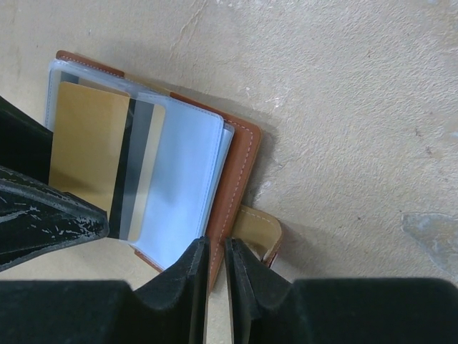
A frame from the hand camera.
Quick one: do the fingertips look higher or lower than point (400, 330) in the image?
higher
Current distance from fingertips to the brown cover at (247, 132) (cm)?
4.8 cm
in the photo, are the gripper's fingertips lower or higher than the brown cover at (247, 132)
lower
